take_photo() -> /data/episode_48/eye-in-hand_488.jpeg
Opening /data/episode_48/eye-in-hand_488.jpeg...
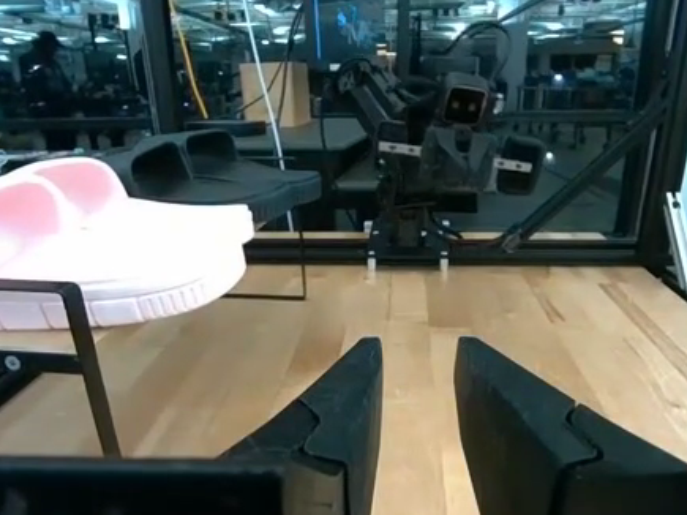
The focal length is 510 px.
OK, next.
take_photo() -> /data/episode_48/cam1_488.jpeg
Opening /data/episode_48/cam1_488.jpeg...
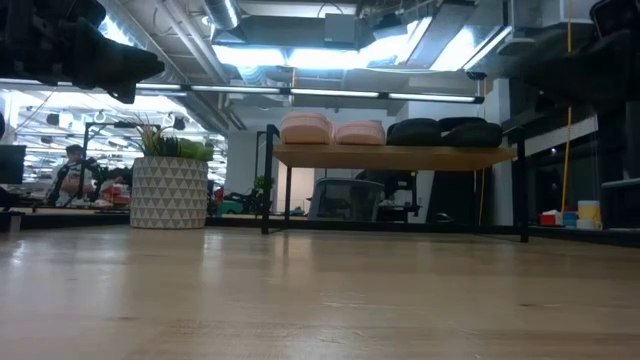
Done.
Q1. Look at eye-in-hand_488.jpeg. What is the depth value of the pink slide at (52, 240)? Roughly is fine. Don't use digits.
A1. thirty-three centimetres

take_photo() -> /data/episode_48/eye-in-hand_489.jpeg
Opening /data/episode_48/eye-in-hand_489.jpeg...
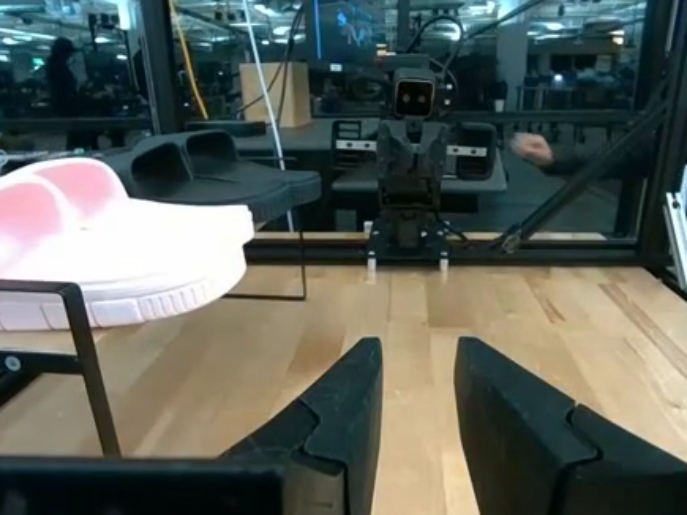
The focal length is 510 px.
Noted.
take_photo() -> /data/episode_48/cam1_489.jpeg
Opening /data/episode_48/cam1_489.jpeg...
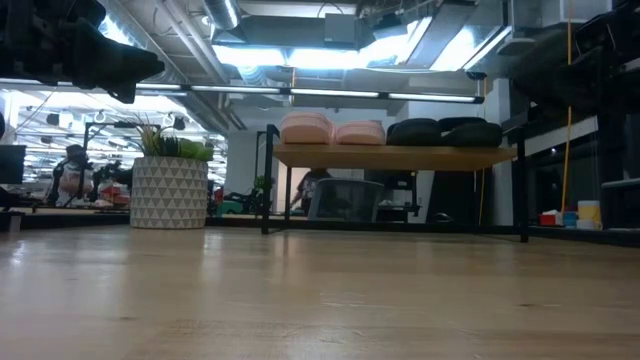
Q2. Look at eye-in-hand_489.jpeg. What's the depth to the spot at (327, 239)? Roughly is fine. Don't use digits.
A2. eighty-five centimetres

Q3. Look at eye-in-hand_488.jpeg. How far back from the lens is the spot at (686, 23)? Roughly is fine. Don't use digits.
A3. sixty-two centimetres

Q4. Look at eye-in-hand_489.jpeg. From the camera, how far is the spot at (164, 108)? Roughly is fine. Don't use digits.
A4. one hundred twenty centimetres

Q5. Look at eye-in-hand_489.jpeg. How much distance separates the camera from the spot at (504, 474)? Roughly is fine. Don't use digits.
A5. seven centimetres

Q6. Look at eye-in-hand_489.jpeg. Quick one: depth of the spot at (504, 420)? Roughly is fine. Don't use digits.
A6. seven centimetres

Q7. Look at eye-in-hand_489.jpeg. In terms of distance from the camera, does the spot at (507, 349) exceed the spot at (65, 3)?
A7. nope

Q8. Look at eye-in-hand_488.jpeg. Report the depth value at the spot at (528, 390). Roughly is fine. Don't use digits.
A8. eight centimetres

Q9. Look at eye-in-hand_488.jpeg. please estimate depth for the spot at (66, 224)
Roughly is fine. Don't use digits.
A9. thirty-four centimetres

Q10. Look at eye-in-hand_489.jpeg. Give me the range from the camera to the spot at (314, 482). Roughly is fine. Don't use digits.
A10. four centimetres

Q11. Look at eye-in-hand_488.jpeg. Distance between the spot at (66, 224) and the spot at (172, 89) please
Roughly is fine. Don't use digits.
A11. ninety-three centimetres

